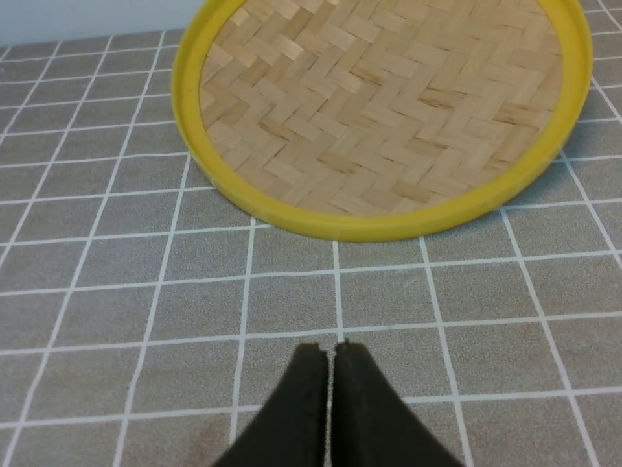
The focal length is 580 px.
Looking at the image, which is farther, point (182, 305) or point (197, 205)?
point (197, 205)

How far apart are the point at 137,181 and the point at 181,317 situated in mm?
120

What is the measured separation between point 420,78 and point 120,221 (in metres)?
0.205

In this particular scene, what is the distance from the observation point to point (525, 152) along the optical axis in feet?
1.078

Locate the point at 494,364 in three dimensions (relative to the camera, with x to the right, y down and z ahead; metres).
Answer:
(0.080, 0.058, 0.256)

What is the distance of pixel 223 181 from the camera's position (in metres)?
0.342

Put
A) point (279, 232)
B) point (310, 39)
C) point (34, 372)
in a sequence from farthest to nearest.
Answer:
point (310, 39), point (279, 232), point (34, 372)

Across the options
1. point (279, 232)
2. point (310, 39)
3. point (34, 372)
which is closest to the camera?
point (34, 372)

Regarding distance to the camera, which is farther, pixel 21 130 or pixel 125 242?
pixel 21 130

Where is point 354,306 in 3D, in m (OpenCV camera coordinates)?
(0.021, 0.036, 0.286)

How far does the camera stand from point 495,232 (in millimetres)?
312

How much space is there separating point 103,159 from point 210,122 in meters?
0.081

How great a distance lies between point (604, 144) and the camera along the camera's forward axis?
0.355 metres

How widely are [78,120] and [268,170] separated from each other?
0.571ft

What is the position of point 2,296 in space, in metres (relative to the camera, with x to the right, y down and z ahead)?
(-0.166, 0.034, 0.318)

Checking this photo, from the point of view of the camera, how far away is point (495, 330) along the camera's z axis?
268mm

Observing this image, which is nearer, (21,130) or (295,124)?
(295,124)

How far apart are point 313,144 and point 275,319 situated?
0.395 feet

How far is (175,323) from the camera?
0.292 metres

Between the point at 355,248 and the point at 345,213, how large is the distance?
23mm

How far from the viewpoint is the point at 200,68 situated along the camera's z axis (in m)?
0.392

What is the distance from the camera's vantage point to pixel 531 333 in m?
0.265

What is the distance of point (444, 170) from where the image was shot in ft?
1.093
